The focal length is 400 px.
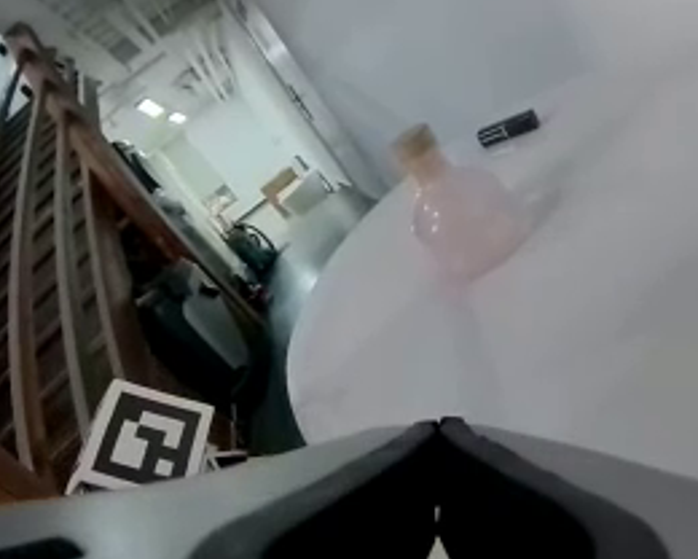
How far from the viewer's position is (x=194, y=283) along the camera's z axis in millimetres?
2020

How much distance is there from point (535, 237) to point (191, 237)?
276.0 centimetres

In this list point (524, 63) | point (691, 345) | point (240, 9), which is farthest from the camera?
point (240, 9)

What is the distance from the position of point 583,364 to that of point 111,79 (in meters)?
4.64

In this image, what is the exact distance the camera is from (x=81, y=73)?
308.6cm

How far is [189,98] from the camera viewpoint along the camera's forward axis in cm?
392.2

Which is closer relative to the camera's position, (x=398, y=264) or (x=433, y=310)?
(x=433, y=310)

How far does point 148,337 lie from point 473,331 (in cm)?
176.2

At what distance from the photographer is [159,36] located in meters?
3.33

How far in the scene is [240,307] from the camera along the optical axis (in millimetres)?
2472

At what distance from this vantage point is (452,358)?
0.23 meters

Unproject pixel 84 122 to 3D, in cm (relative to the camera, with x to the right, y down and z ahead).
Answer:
(-154.5, -83.1, 210.7)

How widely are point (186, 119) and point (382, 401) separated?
4.48 meters

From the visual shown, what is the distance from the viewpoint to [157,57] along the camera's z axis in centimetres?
367.7

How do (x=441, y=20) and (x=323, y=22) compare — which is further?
(x=323, y=22)

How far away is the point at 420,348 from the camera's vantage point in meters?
0.26

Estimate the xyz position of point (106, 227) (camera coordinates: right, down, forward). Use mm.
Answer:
(-1222, -230, 1962)

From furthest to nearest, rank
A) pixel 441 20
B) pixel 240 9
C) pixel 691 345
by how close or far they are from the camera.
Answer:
pixel 240 9, pixel 441 20, pixel 691 345

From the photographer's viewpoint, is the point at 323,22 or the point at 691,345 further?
the point at 323,22

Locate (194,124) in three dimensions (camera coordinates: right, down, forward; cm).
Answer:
(-165.8, -155.2, 405.9)

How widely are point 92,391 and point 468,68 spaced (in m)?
1.30

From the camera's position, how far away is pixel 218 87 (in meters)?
3.93

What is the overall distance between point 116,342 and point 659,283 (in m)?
1.60
